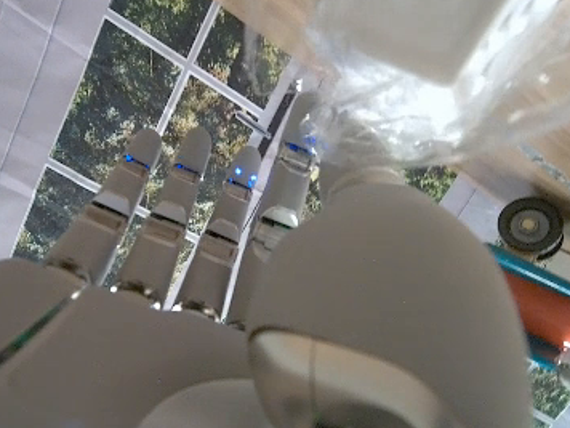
| depth to the spot at pixel (284, 95) | 51.2 cm |
| measured depth of the spot at pixel (119, 140) | 47.4 cm |
| the spot at pixel (223, 124) distance to camera | 50.1 cm |
| the spot at pixel (223, 26) ↔ the spot at pixel (69, 164) distance | 27.2 cm |
